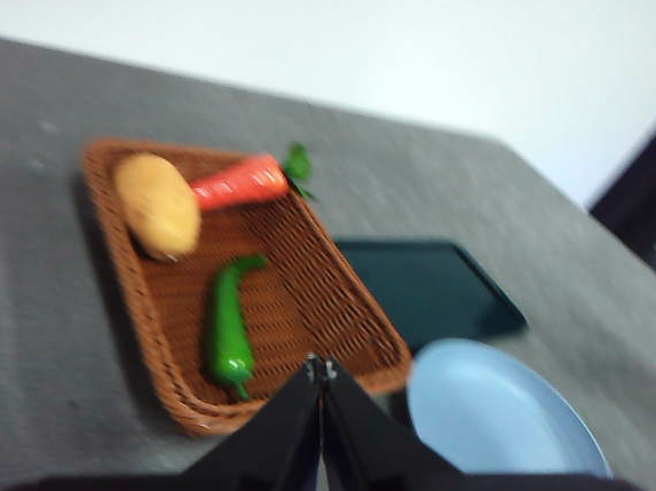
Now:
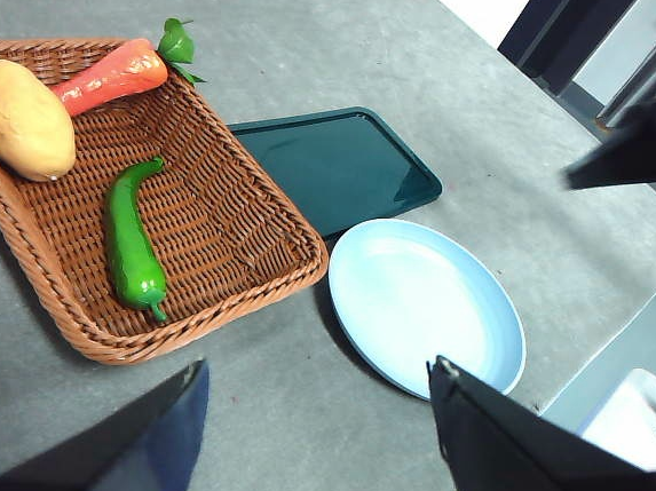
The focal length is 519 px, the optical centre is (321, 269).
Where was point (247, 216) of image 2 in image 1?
[337, 318]
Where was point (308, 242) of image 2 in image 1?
[393, 347]
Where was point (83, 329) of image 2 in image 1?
[176, 390]
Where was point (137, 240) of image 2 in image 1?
[235, 323]
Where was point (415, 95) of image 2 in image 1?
[502, 238]
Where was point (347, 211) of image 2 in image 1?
[430, 332]
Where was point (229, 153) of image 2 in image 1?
[330, 260]
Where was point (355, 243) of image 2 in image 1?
[436, 363]
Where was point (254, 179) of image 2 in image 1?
[350, 285]
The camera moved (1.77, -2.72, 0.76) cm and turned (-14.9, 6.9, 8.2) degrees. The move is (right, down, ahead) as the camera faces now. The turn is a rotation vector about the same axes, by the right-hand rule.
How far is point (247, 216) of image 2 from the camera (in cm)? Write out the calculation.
In image 1: (337, 318)
Lens distortion: small
Corrected for the turn = (337, 318) rotated by (14.9, -6.9, -8.2) degrees = (271, 184)
Shift in y = 184 - 216 = -32 px
Pixels from centre = 184 - 269 = -85 px
Depth = (focal length * move down - pixels from centre * move ahead) / shift = (519 * (-2.72) - (-85) * 0.76) / (-32) = (-1411.68 - (-64.6)) / (-32) = -1347.08 / (-32) = 42.1 cm
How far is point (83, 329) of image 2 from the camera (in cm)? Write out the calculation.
In image 1: (176, 390)
Lens distortion: small
Corrected for the turn = (176, 390) rotated by (14.9, -6.9, -8.2) degrees = (121, 279)
Shift in y = 279 - 329 = -50 px
Pixels from centre = 279 - 269 = 10 px
Depth = (focal length * move down - pixels from centre * move ahead) / shift = (519 * (-2.72) - 10 * 0.76) / (-50) = (-1411.68 - 7.6) / (-50) = -1419.28 / (-50) = 28.4 cm
